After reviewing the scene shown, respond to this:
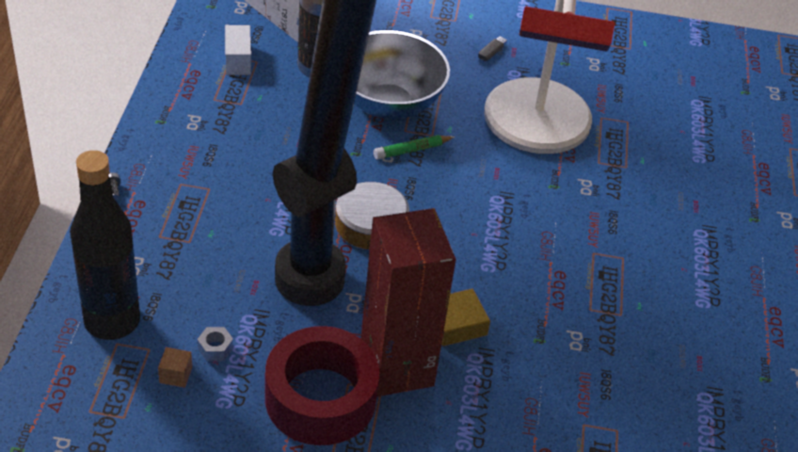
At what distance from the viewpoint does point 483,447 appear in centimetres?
126.9

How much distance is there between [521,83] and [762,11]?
1.51m

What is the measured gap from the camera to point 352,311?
1.38 m

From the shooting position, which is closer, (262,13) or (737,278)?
(737,278)

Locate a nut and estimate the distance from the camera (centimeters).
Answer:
(215, 336), 132.8 centimeters

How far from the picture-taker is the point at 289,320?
136.2cm

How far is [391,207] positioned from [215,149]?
0.813 feet

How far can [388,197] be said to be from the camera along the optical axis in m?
1.46

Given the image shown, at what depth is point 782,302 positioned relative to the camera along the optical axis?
1.44 meters

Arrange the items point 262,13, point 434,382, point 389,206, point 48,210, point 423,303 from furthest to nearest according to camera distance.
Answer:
point 48,210 → point 262,13 → point 389,206 → point 434,382 → point 423,303

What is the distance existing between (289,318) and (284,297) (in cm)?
2.8

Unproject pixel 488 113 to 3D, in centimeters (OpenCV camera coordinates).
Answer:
(11.5, -14.4, 160.7)

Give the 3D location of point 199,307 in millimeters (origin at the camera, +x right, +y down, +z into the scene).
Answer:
(-217, 89, 1365)

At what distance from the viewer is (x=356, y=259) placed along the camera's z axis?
1.43m

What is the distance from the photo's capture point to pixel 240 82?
1633 millimetres

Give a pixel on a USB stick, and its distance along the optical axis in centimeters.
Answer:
[491,49], 171.0 centimeters

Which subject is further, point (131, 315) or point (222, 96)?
point (222, 96)

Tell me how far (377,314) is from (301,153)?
6.94 inches

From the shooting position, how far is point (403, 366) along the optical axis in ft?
4.18
